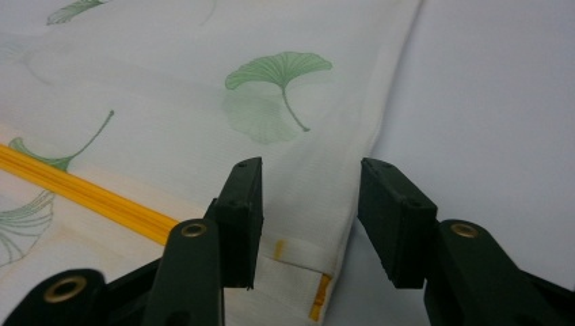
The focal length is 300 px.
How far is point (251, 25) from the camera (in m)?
0.185
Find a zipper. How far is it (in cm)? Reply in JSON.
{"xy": [83, 194], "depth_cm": 13.1}
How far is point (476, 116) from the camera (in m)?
0.137
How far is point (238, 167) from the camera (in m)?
0.091
